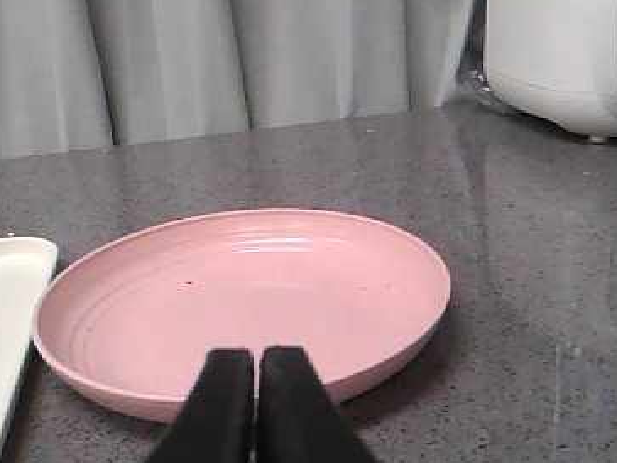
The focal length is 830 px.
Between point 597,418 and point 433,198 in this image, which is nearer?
point 597,418

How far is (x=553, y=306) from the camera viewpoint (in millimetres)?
428

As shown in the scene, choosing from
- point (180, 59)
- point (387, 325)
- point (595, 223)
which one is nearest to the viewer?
point (387, 325)

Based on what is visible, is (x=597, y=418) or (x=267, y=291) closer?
(x=597, y=418)

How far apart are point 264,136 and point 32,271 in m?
0.330

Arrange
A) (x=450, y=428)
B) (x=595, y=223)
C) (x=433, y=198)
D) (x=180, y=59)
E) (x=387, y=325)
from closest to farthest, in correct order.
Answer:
(x=450, y=428)
(x=387, y=325)
(x=595, y=223)
(x=433, y=198)
(x=180, y=59)

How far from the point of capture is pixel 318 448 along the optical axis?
3.52 inches

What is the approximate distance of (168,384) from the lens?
372mm

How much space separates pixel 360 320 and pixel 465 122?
1.287 ft

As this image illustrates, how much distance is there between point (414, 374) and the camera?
378 millimetres

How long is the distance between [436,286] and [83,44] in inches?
18.46

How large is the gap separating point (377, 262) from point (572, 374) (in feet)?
0.395

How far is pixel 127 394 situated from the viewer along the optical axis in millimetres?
323

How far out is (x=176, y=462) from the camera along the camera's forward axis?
0.085 metres

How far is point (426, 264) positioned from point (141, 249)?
0.535 ft

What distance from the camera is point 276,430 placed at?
9.4cm

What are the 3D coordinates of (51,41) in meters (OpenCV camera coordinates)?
(-0.229, -0.170, 0.733)

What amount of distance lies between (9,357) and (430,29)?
0.541 m

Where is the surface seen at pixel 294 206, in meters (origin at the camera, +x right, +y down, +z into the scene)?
(-0.009, -0.017, 0.590)

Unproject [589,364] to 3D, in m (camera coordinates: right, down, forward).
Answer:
(0.122, 0.058, 0.377)

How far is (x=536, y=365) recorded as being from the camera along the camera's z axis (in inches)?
14.89

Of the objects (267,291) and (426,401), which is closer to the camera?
(426,401)

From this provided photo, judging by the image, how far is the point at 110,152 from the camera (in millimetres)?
762
